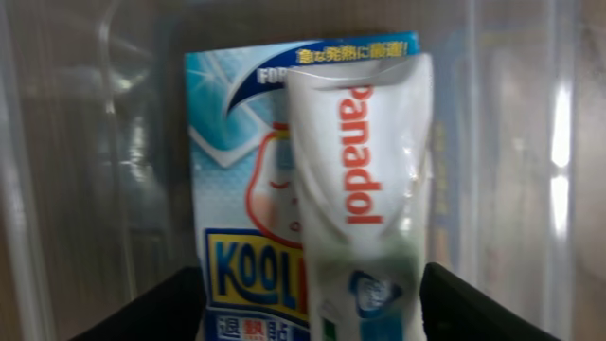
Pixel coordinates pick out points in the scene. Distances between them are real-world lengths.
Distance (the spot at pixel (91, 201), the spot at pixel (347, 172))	181 millimeters
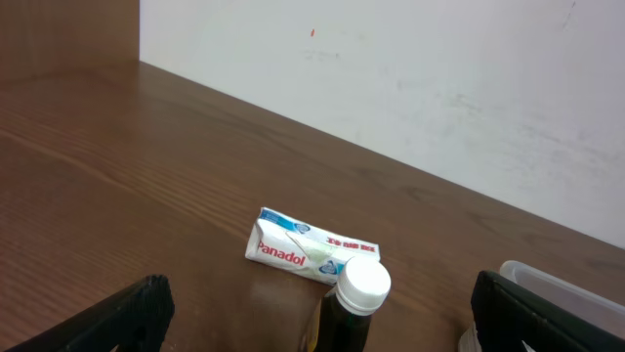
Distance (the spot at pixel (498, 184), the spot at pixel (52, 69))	812 millimeters
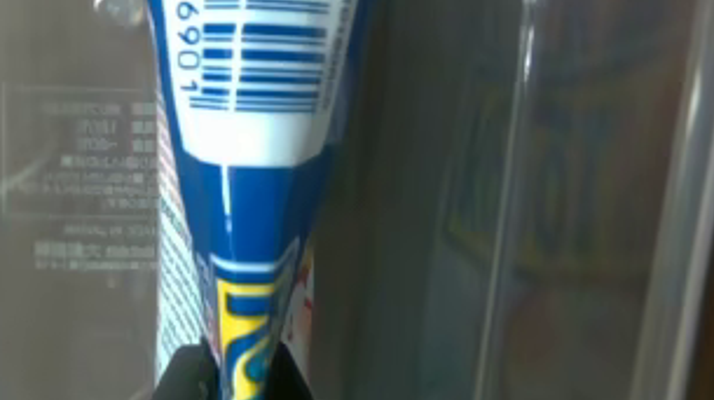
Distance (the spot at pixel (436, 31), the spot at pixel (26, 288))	111 millimeters
